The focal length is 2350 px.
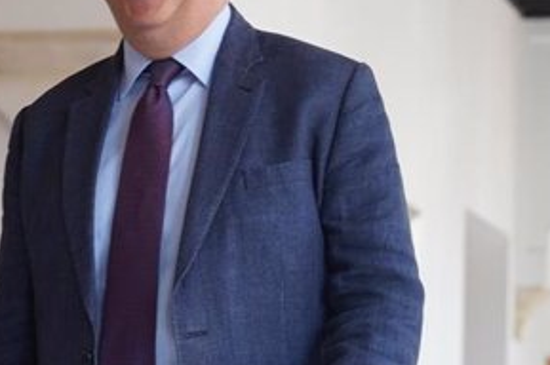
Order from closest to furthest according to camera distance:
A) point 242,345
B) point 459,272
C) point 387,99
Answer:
point 242,345
point 387,99
point 459,272

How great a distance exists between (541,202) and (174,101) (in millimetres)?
11618

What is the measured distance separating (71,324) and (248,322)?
0.70 ft

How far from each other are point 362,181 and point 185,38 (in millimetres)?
273

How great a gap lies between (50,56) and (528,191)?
23.9ft

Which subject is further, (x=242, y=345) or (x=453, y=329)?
(x=453, y=329)

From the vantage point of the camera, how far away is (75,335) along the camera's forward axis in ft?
8.81

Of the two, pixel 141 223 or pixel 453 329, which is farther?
pixel 453 329

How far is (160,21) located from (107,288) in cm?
31

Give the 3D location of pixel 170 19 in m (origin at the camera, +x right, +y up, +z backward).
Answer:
(-0.12, 0.19, -2.70)

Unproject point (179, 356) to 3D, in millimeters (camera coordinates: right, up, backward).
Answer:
(-105, -192, -2599)

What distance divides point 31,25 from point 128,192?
4670 millimetres

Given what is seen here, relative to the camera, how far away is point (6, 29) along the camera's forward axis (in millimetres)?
7402

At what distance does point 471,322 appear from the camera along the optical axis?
539 inches

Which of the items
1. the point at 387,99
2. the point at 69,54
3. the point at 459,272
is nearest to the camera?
the point at 69,54

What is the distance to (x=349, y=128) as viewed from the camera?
269 cm

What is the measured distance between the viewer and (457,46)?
11.9 m

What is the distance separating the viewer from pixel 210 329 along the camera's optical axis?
2.61 metres

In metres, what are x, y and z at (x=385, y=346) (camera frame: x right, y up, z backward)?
(0.12, -0.18, -2.60)

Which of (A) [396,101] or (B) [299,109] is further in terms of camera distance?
(A) [396,101]

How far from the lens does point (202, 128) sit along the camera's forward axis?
8.93ft

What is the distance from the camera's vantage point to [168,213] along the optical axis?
2.70m

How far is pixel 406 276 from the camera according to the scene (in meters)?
2.65
